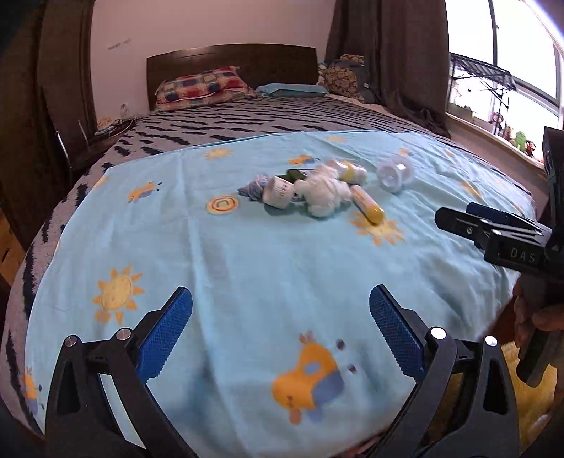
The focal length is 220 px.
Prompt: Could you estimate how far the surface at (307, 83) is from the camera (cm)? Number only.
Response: 163.2

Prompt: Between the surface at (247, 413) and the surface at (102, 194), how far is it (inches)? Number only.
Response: 16.0

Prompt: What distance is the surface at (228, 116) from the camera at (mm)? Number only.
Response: 799

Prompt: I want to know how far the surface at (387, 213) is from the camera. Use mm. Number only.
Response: 253

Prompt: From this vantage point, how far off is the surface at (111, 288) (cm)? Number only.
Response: 15.7

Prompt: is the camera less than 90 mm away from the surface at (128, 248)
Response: no

